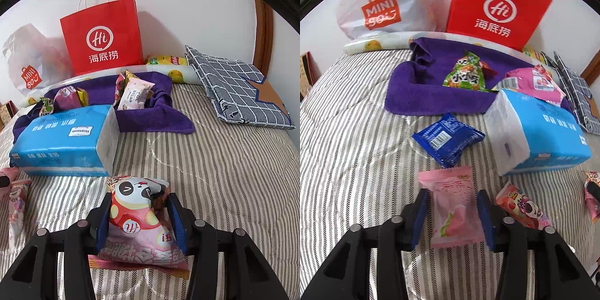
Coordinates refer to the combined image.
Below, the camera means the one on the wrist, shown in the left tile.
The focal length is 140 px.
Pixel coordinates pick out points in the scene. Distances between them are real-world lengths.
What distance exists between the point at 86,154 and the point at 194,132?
0.163 meters

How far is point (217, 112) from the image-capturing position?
25.4 cm

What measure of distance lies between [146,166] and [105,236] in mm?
112

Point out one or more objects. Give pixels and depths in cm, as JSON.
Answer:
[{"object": "panda-print pink snack bag", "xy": [140, 215], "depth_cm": 8.0}, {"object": "purple towel", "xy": [143, 118], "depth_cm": 20.3}]

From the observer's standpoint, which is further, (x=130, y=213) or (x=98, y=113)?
(x=98, y=113)

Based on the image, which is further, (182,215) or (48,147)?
(48,147)

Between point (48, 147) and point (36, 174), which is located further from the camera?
point (36, 174)

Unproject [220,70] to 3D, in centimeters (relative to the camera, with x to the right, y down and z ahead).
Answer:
(20.6, -23.0, 32.4)

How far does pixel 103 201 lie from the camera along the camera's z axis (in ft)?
0.299

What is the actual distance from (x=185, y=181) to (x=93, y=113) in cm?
13.8

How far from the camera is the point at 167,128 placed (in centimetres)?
21.7

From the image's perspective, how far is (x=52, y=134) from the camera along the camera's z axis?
5.46 inches

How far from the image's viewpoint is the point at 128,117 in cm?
20.2

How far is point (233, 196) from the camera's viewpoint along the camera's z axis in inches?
5.60

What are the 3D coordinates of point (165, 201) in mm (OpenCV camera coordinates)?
(13, 41, 109)

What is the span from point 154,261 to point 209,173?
0.423ft

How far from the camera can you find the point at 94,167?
0.147m

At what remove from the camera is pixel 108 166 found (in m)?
0.157
